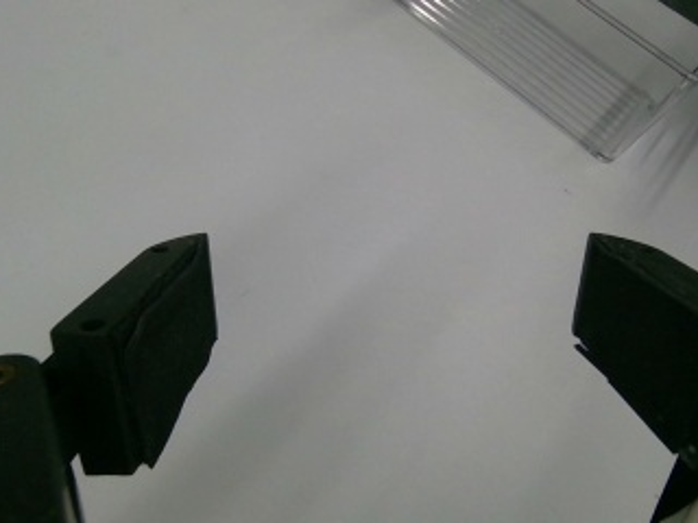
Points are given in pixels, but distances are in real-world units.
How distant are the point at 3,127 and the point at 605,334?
26.6 centimetres

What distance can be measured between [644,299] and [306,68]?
255 millimetres

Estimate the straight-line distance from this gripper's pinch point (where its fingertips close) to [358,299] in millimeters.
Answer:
113

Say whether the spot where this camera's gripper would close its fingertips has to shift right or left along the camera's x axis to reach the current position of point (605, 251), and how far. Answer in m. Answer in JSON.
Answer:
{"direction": "right", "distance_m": 0.036}

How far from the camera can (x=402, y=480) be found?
7.52 inches

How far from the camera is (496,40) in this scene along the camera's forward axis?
13.45 inches

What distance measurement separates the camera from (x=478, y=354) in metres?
0.22

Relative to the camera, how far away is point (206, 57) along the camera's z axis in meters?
0.28

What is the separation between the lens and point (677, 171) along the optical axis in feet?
1.05

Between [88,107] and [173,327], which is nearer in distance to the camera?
[173,327]

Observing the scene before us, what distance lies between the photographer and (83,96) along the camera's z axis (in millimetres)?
246

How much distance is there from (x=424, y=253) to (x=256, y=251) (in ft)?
0.28

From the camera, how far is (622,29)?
0.824 feet

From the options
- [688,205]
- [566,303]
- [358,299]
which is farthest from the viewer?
[688,205]

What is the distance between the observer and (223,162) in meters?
0.24

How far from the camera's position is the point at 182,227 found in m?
0.22

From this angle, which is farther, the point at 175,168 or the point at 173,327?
the point at 175,168

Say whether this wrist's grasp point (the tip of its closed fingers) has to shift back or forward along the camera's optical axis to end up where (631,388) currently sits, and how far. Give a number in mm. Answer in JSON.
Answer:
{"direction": "back", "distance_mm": 27}

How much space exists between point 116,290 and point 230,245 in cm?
14.8

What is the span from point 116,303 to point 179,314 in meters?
0.01

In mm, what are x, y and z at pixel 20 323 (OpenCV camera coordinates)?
(-129, 24, 189)

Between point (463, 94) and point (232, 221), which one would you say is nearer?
point (232, 221)

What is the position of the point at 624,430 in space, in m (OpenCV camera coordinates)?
(0.133, 0.081, 0.221)

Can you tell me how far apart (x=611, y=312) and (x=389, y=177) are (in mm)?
185

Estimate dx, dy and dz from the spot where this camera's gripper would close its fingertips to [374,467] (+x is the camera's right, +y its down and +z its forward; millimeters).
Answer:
(-4, 77, 79)

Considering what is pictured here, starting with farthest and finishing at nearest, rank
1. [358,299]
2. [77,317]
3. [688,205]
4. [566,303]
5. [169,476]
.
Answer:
[688,205]
[566,303]
[358,299]
[169,476]
[77,317]

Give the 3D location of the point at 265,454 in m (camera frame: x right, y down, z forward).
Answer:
(-0.033, 0.075, 0.185)
